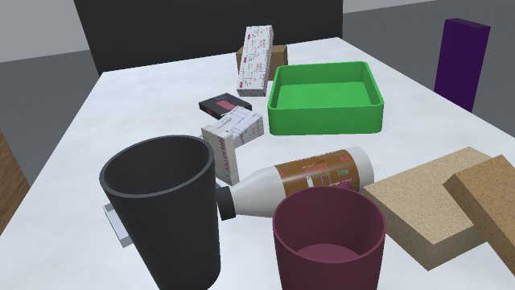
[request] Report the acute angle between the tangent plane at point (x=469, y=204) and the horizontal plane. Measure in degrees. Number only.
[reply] 90
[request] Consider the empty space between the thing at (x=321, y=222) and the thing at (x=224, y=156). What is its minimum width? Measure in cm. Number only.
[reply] 11.5
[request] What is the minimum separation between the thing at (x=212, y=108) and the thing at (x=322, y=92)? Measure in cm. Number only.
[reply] 3.4
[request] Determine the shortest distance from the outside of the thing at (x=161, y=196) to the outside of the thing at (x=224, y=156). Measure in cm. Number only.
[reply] 8.0
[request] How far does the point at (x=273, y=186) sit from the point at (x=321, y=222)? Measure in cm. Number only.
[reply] 5.3
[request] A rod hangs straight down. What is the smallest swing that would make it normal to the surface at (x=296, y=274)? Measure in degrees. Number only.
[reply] 89
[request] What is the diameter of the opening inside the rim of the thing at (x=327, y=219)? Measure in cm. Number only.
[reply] 7.2
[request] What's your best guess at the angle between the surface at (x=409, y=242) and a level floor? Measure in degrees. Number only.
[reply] 90
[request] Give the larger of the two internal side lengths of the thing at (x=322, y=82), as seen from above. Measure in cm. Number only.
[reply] 17.2
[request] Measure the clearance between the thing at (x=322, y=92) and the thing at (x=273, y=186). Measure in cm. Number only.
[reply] 9.3
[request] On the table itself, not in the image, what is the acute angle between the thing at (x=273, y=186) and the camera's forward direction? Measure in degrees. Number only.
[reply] 78
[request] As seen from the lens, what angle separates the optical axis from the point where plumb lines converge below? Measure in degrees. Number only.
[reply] 60
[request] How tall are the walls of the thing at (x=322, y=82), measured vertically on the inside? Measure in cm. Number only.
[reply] 3.4
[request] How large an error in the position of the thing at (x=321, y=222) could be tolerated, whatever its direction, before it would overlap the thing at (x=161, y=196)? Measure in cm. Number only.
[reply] 4.1
